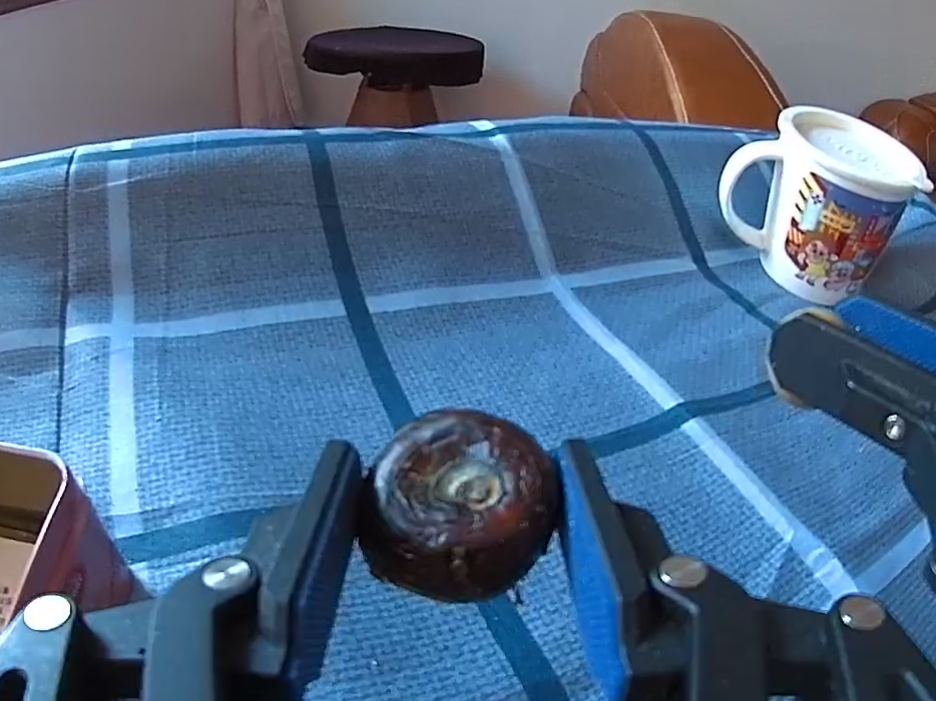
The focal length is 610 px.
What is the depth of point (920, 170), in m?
0.277
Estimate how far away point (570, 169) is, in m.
0.342
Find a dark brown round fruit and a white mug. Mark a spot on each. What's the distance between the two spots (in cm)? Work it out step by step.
Dark brown round fruit: at (463, 500), depth ≈ 10.5 cm
White mug: at (842, 178), depth ≈ 27.5 cm
Offset across the image ≈ 22.9 cm
Depth offset = 27.5 - 10.5 = 17.0 cm
Distance = sqrt(offset across the image^2 + depth offset^2) = sqrt(22.9^2 + 17.0^2) = 28.5 cm
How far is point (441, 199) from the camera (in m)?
0.313
